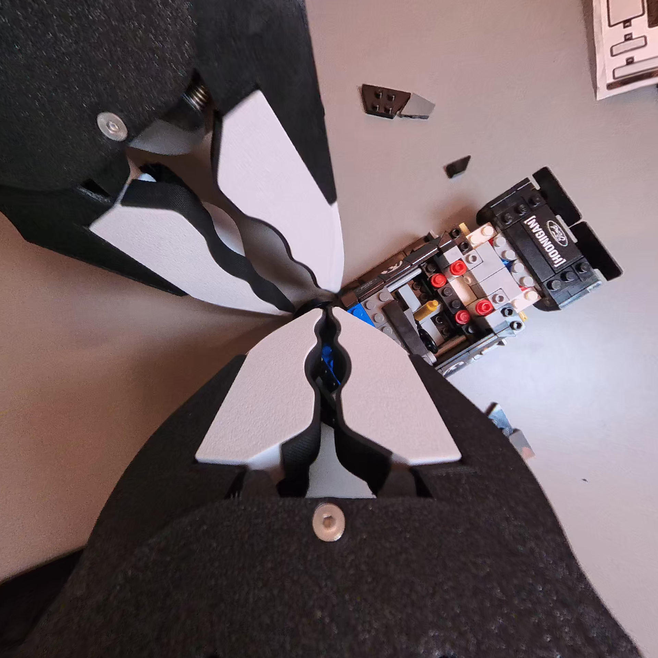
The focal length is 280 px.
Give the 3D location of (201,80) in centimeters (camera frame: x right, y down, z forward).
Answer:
(-3.2, -6.2, 6.9)

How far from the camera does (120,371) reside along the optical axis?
0.573ft

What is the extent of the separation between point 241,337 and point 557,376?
19.1 centimetres

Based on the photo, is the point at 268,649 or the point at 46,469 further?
the point at 46,469

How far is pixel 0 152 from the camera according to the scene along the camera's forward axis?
0.215 feet

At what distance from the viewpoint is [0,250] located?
0.18 meters

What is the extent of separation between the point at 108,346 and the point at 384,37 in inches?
10.35

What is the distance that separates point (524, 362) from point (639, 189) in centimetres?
12.3

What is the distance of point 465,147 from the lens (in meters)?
0.17

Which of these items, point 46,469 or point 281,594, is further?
point 46,469

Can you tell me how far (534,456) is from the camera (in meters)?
0.16

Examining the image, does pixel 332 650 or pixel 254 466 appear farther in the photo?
pixel 254 466

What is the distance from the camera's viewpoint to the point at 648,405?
16.0 centimetres

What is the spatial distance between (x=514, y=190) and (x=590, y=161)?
7.5 cm

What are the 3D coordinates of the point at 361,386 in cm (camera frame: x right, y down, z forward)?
(1.0, 1.7, 8.3)

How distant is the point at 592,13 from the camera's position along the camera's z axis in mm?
169

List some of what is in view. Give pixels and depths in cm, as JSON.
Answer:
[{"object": "black wedge plate", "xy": [384, 101], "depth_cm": 17.0}]

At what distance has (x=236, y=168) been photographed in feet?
0.27
